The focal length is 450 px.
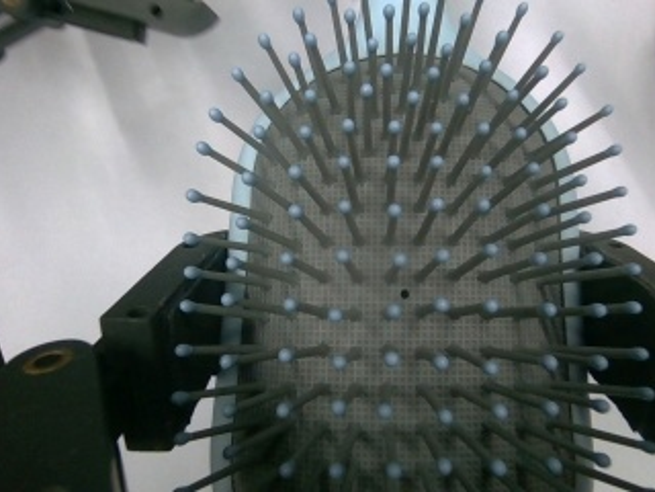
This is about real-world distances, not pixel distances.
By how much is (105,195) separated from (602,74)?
202 mm

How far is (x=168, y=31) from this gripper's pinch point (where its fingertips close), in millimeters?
88

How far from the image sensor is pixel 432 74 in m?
0.077

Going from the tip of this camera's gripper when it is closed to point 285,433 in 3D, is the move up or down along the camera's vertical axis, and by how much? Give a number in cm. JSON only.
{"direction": "down", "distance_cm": 2.5}

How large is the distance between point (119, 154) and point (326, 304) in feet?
0.450

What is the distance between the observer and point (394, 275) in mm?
78

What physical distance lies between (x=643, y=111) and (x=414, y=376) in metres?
0.161

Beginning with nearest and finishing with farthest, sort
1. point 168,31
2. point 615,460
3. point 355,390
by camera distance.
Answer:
point 355,390
point 168,31
point 615,460

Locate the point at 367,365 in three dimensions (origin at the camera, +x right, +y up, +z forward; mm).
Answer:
(7, -21, 77)

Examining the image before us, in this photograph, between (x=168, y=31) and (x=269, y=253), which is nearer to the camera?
(x=269, y=253)

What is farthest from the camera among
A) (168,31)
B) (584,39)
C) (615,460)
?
(584,39)

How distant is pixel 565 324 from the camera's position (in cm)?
7.9

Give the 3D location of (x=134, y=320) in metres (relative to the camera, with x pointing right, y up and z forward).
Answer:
(-0.027, -0.011, 0.065)

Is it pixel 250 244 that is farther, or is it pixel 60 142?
pixel 60 142

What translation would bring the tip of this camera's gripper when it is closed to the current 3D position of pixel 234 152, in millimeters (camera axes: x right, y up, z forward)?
(-53, 43, 65)

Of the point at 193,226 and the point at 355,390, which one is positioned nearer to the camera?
the point at 355,390

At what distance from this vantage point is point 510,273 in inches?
3.08

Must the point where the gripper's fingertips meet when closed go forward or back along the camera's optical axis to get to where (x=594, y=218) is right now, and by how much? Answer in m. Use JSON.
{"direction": "forward", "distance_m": 0.049}

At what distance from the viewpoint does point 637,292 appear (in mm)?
70

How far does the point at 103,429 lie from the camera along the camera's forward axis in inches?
2.00

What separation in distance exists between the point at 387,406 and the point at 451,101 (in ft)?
0.190

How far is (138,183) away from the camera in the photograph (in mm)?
178

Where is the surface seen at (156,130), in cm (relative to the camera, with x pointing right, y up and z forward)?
(-6.7, 4.6, 18.1)

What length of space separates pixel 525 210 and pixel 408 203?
0.83 inches

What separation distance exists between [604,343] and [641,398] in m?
0.013

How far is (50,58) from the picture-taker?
0.190m

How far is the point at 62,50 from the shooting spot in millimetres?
190
